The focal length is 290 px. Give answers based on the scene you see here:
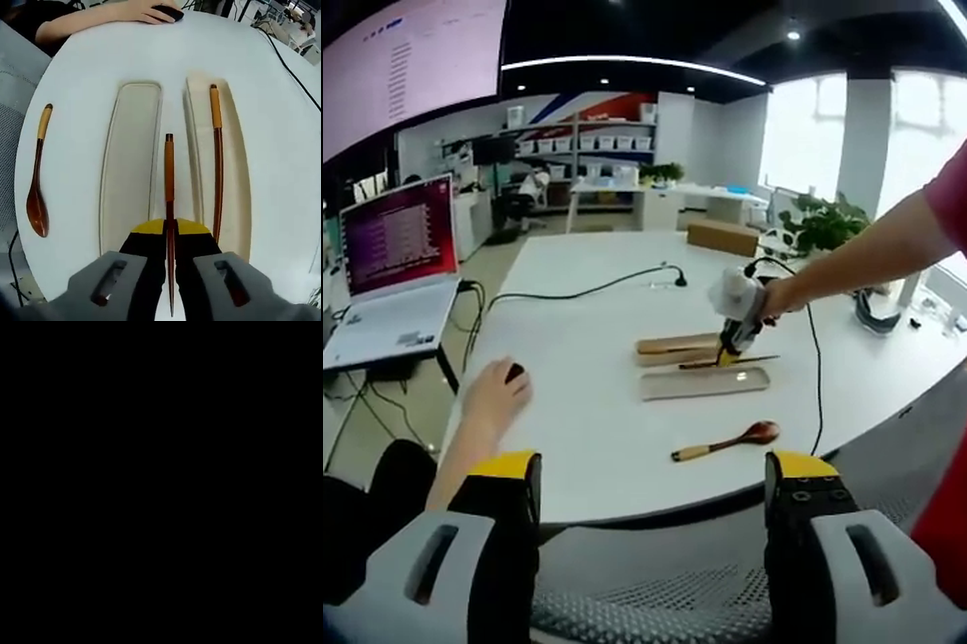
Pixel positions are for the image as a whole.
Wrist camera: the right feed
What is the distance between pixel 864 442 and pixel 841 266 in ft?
1.05

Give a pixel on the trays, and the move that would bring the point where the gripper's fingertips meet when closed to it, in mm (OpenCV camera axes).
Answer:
(699, 382), offset (92, 56, 373)

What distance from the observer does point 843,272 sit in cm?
29.9

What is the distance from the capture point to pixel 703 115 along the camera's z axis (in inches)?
187.98

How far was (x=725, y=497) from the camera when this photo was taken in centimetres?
31.4

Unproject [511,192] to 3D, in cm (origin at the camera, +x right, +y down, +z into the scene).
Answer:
(-222.0, -211.3, 395.2)

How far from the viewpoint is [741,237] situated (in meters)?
1.07

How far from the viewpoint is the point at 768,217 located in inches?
118.66

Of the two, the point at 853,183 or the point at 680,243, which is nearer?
the point at 680,243

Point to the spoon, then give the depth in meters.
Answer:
(761, 432), 0.387 meters

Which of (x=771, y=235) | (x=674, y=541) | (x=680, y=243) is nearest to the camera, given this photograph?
(x=674, y=541)

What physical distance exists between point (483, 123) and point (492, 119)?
0.22 meters

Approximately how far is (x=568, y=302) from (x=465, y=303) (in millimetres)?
2163

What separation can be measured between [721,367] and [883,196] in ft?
9.02

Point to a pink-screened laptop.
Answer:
(389, 275)

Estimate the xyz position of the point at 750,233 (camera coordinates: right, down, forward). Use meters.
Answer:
(0.427, -0.362, 1.068)

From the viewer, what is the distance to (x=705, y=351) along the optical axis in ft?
1.80

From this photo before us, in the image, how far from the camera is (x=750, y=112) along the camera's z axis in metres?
3.90

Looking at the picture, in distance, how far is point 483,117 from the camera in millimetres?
4078

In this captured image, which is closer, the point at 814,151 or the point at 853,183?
the point at 853,183
